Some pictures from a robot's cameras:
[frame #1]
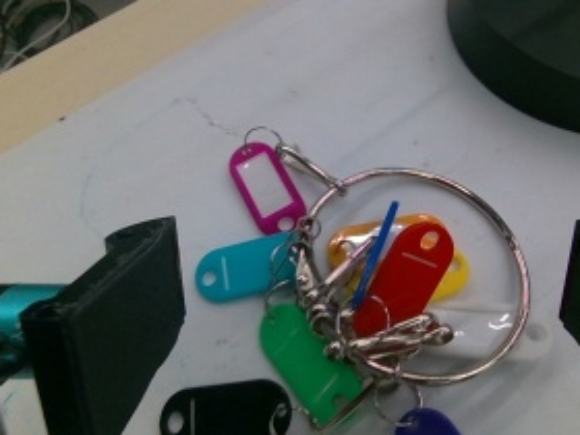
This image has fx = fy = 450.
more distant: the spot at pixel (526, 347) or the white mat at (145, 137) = The white mat at (145, 137).
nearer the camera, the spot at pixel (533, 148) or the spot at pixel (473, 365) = The spot at pixel (473, 365).
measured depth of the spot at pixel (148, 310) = 83 mm.
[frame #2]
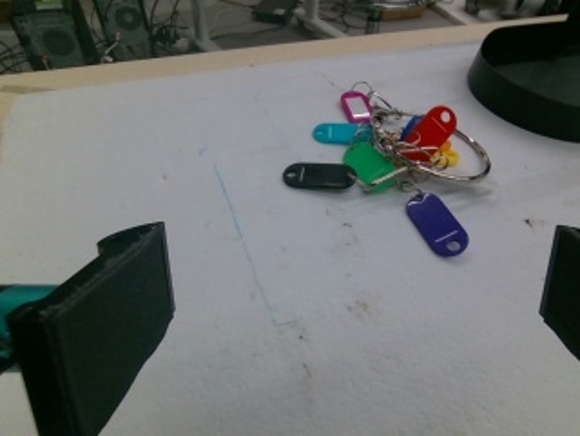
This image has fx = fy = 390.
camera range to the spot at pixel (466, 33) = 486 mm.
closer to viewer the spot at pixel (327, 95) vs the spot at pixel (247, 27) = The spot at pixel (327, 95).
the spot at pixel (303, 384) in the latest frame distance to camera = 170 mm.
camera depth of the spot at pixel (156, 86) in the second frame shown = 343 mm.
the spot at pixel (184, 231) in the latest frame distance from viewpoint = 231 mm.
